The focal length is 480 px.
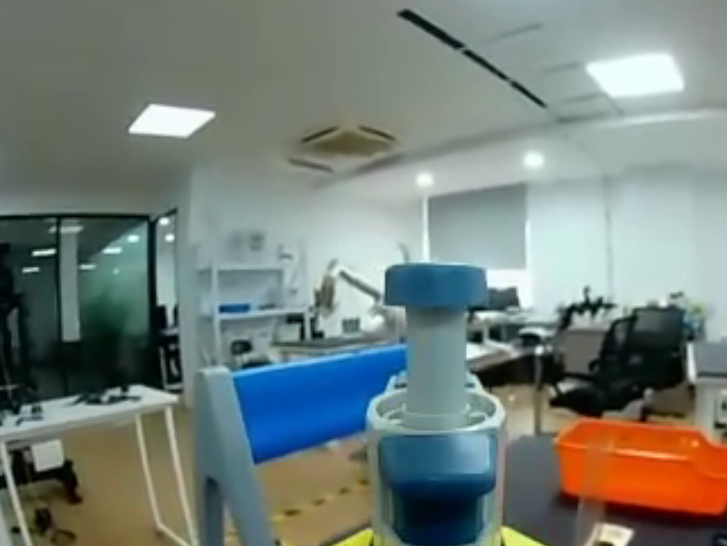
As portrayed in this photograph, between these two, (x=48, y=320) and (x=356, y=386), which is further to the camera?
(x=48, y=320)

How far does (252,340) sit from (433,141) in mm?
2732

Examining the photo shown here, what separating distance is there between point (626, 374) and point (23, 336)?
3860mm

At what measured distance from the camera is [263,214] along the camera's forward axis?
213.21 inches

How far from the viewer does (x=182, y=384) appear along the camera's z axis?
5.786m

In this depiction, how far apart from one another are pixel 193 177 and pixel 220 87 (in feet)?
6.179

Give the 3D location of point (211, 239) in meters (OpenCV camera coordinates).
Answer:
(-1.622, -0.398, 4.982)

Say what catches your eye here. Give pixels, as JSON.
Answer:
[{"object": "white-and-blue pipette", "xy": [438, 445]}]

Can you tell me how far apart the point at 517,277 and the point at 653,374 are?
3.148 metres

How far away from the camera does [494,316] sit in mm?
5775

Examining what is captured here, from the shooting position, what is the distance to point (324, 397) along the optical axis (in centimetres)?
37.8

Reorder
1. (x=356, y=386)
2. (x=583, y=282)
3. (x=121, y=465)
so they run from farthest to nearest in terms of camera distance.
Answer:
1. (x=583, y=282)
2. (x=121, y=465)
3. (x=356, y=386)

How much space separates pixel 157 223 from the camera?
5873 millimetres

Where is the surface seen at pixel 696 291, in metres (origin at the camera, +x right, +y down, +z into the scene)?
(3.538, 0.068, 4.287)

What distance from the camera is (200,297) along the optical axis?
16.044 ft

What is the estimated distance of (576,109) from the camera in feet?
11.938

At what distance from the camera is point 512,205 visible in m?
5.927

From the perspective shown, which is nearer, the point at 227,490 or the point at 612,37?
the point at 227,490
